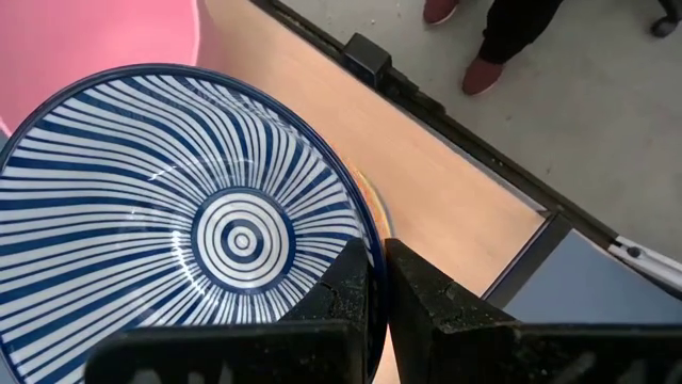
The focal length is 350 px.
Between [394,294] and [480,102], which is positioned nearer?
[394,294]

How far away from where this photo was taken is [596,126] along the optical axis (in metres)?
1.158

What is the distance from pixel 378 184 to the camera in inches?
9.73

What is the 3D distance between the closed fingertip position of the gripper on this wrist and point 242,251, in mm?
56

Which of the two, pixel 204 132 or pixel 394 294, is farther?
pixel 204 132

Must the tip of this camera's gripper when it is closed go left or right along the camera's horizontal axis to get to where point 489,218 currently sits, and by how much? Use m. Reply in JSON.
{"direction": "right", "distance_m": 0.089}

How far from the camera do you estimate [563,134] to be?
1.174 meters

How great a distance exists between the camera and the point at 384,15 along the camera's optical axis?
1314 mm

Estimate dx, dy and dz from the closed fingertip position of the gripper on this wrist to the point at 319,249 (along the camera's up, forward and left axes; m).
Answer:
(0.000, 0.016, 0.019)

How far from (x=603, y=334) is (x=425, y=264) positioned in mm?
51

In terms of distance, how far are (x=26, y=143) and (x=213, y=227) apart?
0.067 m

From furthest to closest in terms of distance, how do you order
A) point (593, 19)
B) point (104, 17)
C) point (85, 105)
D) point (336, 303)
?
point (593, 19) > point (104, 17) > point (85, 105) > point (336, 303)

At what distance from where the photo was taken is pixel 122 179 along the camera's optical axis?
12.9 centimetres

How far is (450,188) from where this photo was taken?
0.240m

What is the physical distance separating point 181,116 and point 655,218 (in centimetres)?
145.8

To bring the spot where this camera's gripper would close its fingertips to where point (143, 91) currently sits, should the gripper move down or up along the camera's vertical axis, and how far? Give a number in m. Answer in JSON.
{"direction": "up", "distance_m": 0.053}

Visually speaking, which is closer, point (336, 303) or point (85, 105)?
point (336, 303)

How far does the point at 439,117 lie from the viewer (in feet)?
1.244

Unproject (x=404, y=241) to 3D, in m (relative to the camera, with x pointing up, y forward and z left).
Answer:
(-0.032, 0.243, -0.043)

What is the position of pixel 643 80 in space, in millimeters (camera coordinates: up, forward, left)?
(386, 1144, -1003)

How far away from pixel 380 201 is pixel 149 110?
0.163 m

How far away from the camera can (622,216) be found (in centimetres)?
112.2

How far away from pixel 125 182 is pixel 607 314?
1.344ft

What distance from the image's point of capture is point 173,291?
0.136 meters

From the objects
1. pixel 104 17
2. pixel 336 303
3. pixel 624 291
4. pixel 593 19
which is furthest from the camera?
pixel 593 19

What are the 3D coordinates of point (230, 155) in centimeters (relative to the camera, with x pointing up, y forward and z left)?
(1.5, 12.5, 4.1)

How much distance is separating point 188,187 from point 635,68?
1.518m
